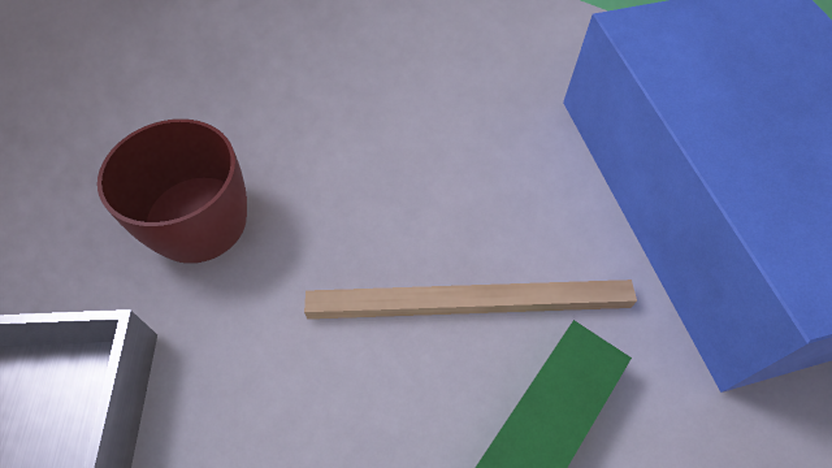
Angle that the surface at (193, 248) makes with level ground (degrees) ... 82
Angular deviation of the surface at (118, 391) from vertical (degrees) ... 1
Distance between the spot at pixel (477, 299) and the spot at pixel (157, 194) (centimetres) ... 16
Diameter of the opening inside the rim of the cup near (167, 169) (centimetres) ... 5
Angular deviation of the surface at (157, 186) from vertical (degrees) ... 13
